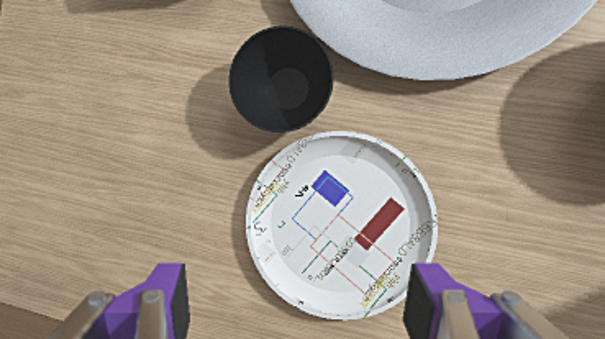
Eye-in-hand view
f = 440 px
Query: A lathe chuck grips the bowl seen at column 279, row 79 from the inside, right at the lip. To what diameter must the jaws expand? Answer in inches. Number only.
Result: 3.1
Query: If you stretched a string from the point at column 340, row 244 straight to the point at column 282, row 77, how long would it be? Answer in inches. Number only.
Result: 6.0
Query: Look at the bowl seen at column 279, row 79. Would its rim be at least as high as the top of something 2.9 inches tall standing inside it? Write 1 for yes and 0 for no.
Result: 0
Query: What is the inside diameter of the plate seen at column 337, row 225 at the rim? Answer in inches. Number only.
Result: 5.8
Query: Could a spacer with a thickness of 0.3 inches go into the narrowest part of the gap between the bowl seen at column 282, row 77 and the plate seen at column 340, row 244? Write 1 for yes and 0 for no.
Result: 1
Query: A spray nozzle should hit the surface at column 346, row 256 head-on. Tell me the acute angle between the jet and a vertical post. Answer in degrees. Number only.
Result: 0
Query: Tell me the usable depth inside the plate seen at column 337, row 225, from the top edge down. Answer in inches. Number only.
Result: 0.4
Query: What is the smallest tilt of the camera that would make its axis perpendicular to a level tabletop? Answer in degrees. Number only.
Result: 7
